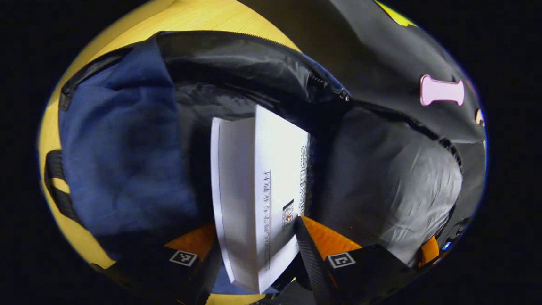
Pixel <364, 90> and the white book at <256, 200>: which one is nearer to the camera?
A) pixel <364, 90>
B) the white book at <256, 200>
B
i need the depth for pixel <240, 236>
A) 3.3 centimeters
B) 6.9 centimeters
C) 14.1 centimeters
B
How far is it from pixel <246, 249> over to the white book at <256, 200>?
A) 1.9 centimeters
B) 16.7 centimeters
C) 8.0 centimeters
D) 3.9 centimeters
D
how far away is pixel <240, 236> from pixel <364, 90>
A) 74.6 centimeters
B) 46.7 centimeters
B
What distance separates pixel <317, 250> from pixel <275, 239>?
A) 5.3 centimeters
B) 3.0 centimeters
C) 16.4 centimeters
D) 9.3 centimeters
B
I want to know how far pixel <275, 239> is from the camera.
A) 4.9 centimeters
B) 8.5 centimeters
B
